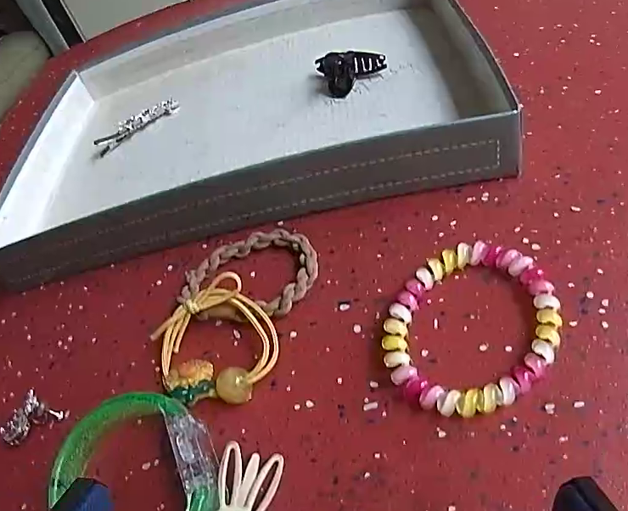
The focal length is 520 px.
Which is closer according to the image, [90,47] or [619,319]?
[619,319]

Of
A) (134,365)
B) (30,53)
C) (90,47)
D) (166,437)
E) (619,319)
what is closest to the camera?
(619,319)

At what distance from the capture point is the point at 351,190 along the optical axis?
0.761 ft

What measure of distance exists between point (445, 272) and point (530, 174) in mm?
72

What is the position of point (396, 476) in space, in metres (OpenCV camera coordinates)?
(0.027, 0.071, 0.156)

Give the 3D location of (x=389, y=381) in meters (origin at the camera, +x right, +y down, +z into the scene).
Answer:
(0.027, 0.044, 0.179)

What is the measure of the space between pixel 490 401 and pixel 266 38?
0.32 metres

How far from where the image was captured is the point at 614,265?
0.18m

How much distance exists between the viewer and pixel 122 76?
396 mm

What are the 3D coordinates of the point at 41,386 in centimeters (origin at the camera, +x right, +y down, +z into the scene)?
(-13.4, 6.0, 22.5)

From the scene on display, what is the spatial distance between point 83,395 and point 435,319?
0.16 metres

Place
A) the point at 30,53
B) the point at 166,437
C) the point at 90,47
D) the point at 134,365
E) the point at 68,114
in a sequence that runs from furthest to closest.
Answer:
the point at 30,53 → the point at 90,47 → the point at 68,114 → the point at 134,365 → the point at 166,437

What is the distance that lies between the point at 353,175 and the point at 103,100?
0.28m

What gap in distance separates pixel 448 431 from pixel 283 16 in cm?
32.3

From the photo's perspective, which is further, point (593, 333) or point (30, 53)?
point (30, 53)

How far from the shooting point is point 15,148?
424 millimetres

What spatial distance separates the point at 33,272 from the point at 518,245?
0.809 ft

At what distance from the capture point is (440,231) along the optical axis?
0.22 meters

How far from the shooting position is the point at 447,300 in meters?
0.19

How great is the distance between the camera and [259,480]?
0.16 meters

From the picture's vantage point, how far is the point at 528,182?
22.3cm

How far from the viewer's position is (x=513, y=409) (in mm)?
160
